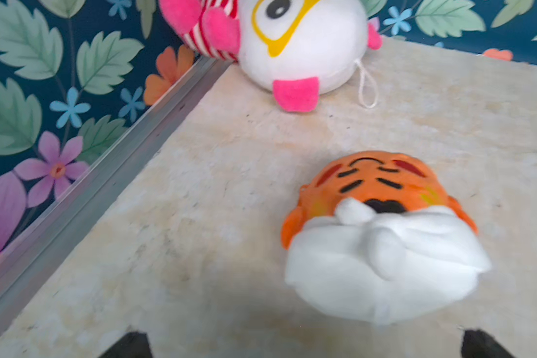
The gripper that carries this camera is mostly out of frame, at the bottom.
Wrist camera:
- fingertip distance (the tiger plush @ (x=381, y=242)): 5 cm
